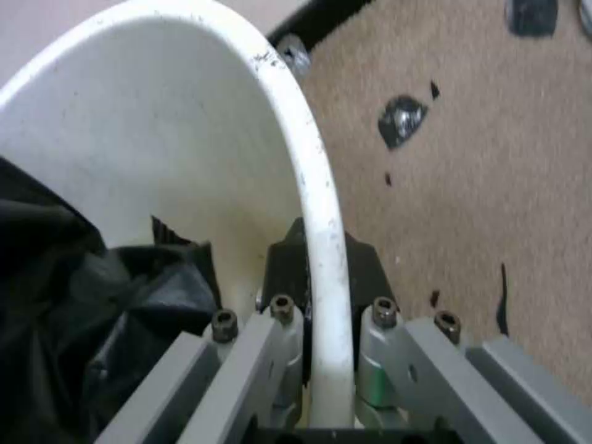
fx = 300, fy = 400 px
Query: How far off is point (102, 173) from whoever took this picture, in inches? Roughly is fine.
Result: 8 in
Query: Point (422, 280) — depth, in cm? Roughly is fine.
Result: 34 cm
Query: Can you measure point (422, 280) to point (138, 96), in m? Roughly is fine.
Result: 0.31 m
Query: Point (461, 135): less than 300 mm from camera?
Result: nope
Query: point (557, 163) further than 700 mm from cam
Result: nope
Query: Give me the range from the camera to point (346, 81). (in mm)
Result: 445 mm
